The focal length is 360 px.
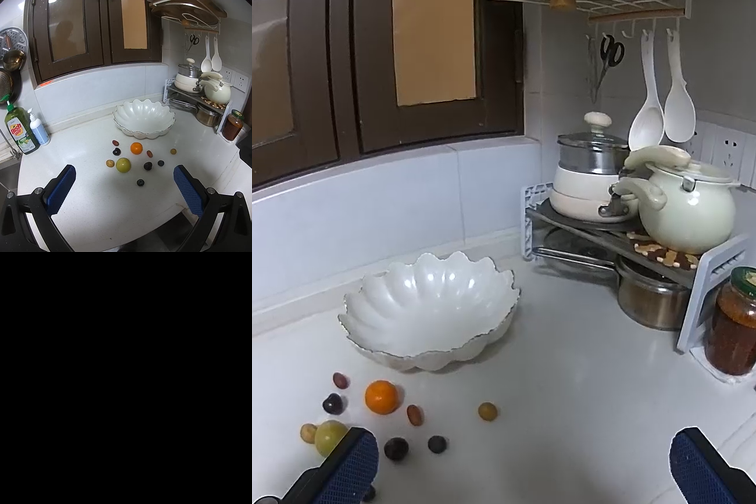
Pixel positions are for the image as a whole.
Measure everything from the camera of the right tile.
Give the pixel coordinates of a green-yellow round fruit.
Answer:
(330, 437)

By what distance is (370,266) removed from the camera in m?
0.674

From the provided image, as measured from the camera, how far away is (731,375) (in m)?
0.426

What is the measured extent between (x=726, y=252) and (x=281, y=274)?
2.458 ft

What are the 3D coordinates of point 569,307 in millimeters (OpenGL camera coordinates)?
(113, -96, -611)

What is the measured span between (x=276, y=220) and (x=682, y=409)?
71.3cm

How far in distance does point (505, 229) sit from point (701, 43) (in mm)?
564

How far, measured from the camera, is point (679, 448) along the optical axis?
8.8 centimetres

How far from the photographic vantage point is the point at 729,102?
48.1cm

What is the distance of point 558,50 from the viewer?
0.670 meters

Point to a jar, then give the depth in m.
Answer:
(743, 322), 0.392 m

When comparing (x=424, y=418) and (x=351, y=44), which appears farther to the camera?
(x=351, y=44)

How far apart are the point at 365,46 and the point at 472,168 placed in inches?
13.28

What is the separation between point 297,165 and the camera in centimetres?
59.7

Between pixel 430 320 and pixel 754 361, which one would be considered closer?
pixel 754 361

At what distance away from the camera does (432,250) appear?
730 mm

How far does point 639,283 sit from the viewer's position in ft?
1.705

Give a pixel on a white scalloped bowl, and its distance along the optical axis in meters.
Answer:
(432,310), 0.608 meters

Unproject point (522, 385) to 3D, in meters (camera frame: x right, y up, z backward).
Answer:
(0.024, -0.175, -0.449)
